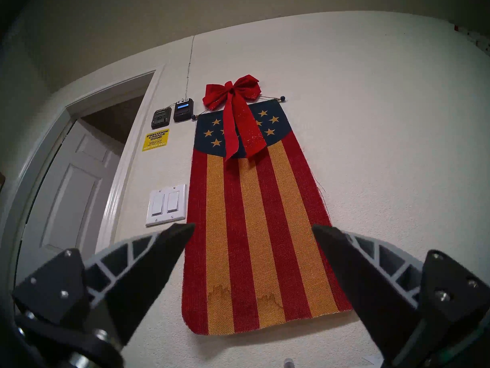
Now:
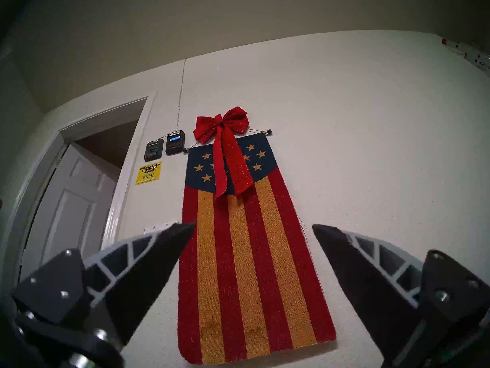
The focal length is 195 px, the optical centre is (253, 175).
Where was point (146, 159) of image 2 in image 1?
[153, 127]
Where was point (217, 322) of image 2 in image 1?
[226, 287]
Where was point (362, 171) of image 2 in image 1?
[382, 137]
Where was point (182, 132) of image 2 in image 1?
[190, 100]
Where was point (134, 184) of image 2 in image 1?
[140, 150]
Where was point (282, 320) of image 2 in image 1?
[298, 285]
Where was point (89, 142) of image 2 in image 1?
[95, 118]
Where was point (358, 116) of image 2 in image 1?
[375, 86]
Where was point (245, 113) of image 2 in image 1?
[257, 81]
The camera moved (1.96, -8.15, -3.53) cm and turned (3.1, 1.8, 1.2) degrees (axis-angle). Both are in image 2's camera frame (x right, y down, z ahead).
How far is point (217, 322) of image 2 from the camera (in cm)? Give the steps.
In image 1: (226, 287)
Lens distortion: too large to triangulate
Depth: about 40.4 cm
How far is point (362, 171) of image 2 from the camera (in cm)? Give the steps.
In image 1: (382, 137)
Lens distortion: too large to triangulate
Depth: about 63.2 cm
